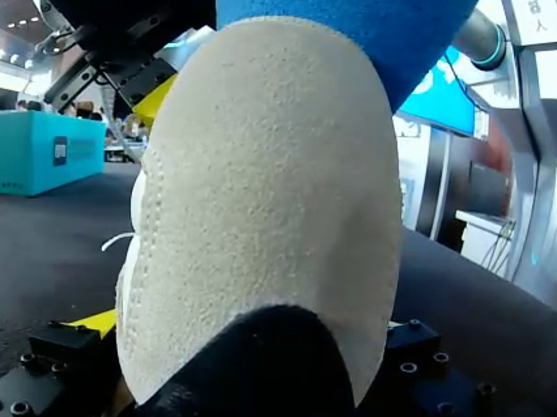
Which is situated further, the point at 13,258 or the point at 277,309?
the point at 13,258

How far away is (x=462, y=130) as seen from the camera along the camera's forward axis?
1520 millimetres

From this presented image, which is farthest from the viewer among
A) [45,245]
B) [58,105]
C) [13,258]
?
[45,245]

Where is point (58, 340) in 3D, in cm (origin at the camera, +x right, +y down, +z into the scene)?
(-5.7, 3.7, 5.0)

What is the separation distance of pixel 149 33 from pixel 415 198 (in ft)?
7.628

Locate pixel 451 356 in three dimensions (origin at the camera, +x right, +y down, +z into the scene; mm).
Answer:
(113, 91, 130)

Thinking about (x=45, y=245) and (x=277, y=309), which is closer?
(x=277, y=309)

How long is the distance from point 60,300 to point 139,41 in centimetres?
15.7

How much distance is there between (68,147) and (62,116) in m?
0.068

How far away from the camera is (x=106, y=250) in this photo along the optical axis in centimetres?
20.9

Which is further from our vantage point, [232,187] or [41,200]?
[41,200]

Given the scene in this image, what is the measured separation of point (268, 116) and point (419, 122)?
6.158ft

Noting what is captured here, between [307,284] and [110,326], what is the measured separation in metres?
0.067

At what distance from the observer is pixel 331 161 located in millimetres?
57

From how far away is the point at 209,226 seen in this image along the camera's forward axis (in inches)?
2.08

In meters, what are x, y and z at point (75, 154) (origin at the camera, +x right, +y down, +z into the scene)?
(-0.416, -0.113, 0.452)

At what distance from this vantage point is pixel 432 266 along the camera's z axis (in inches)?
11.35

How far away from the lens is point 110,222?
0.276 meters

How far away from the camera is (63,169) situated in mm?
407

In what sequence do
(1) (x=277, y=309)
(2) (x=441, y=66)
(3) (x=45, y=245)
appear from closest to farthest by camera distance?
1. (1) (x=277, y=309)
2. (3) (x=45, y=245)
3. (2) (x=441, y=66)

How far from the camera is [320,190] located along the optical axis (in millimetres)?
56

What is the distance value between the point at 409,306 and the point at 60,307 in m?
0.245

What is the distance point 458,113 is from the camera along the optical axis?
150.0cm
